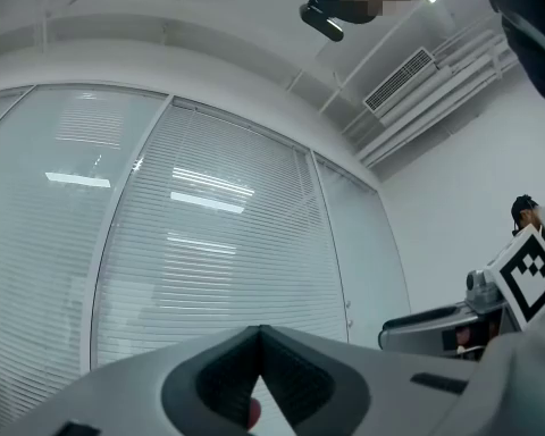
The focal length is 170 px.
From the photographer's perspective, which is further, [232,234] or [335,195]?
[335,195]

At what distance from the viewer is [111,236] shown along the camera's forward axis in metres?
0.364

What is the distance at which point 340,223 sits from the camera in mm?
981

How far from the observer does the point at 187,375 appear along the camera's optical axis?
0.042 metres

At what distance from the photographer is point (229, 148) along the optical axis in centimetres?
78.5

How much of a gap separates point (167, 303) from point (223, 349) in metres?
0.438

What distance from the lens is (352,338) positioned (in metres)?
0.639

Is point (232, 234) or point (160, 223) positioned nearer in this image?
point (160, 223)

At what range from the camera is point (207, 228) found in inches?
21.33

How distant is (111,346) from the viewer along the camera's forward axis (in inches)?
9.49

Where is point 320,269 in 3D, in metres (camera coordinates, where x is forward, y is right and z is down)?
(0.731, 0.219, 0.226)

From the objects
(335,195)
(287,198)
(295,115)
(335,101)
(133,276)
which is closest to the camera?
(133,276)

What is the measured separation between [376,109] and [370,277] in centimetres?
145.2

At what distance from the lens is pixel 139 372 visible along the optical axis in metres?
0.037

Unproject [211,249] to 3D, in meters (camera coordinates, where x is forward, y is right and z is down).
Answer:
(0.517, -0.194, 0.097)

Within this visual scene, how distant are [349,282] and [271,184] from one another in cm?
61.6

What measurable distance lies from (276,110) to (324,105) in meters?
0.643

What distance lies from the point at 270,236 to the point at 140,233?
1.498 feet

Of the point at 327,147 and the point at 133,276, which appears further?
the point at 327,147

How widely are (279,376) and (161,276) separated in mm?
459

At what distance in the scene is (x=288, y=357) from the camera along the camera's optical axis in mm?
66

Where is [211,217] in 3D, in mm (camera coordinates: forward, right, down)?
(570, -209, -5)

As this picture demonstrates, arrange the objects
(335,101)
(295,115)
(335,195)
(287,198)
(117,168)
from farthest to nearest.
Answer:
(335,101)
(295,115)
(335,195)
(287,198)
(117,168)
